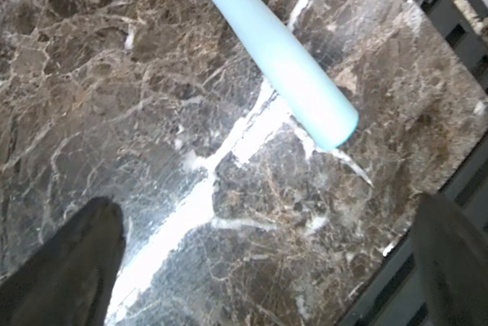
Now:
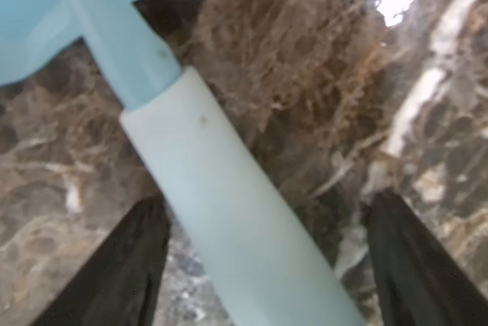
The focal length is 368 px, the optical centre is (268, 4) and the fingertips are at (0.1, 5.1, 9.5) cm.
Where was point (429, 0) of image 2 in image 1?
out of view
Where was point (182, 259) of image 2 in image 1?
[178, 87]
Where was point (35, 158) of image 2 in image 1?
[117, 12]
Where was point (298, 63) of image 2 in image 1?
out of view
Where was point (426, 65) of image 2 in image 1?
out of view
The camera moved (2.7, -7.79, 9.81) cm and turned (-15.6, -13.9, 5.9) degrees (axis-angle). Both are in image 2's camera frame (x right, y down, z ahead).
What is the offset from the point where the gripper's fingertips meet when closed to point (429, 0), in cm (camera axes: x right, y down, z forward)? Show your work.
In image 1: out of view, so can't triangulate
Depth by eye ≈ 8.0 cm
Right of the camera = (x - centre x) × depth / focal length = (429 - 268) × 8.0 / 368 = 3.5 cm
Down from the camera = (y - centre y) × depth / focal length = (0 - 4) × 8.0 / 368 = -0.1 cm
Offset = (right, down, depth) - fingertips = (3.5, -0.1, 8.0) - (0.1, 5.1, 9.5) = (3.4, -5.2, -1.5) cm
Would the fingertips close on that exact spot? no
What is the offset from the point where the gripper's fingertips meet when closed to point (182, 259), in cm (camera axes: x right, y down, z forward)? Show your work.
In image 1: (178, 87)
Lens distortion: small
Corrected for the turn = (178, 87) rotated by (15.6, 13.9, -5.9) degrees = (274, -12)
Disparity in y = -12 - 259 = -271 px
Pixels from centre = -12 - 4 = -16 px
Depth = (focal length × move down - pixels from centre × move ahead) / disparity = (368 × (-7.79) - (-16) × 9.81) / (-271) = (-2866.72 - (-156.96)) / (-271) = -2709.76 / (-271) = 10.0 cm
Right of the camera ≈ -2.3 cm
Down from the camera ≈ 6.5 cm
Offset = (right, down, depth) - fingertips = (-2.3, 6.5, 10.0) - (0.1, 5.1, 9.5) = (-2.4, 1.4, 0.5) cm
Would the fingertips close on that exact spot? maybe
